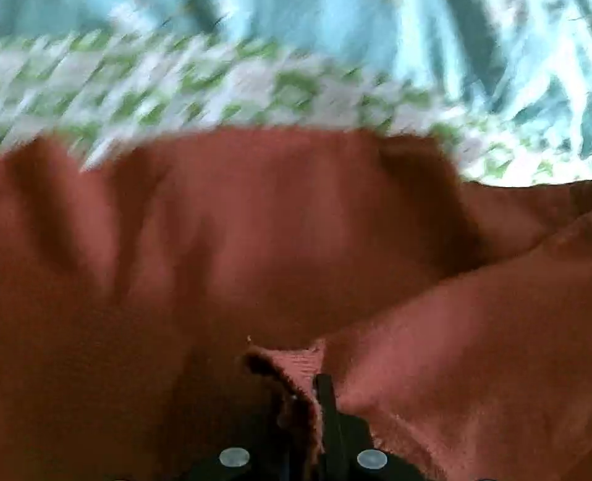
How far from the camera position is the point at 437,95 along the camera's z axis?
407 mm

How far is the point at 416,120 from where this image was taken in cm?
38.3

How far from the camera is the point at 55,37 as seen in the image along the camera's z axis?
30.5 centimetres

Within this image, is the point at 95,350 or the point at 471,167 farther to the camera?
the point at 471,167

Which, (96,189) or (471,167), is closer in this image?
(96,189)

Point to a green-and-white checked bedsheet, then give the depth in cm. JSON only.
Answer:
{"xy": [199, 87], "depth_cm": 31.5}

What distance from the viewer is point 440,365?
0.15 m

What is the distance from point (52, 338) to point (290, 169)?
189 millimetres

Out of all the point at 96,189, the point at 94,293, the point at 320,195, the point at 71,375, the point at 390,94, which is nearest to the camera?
the point at 71,375

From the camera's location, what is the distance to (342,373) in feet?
0.43

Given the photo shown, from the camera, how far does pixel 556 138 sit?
448 mm

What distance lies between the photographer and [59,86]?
27.9 cm

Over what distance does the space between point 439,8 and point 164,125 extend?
0.31m

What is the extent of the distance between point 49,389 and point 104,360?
0.03 metres

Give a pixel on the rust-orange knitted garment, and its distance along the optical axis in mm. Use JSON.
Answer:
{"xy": [113, 267], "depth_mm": 181}

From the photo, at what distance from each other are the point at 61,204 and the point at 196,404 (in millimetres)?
133

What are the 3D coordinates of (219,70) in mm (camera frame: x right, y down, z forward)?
(-71, -161, 330)

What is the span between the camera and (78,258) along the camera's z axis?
0.17 m

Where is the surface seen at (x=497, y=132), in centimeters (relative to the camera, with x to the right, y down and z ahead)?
(24.7, -14.2, 41.8)
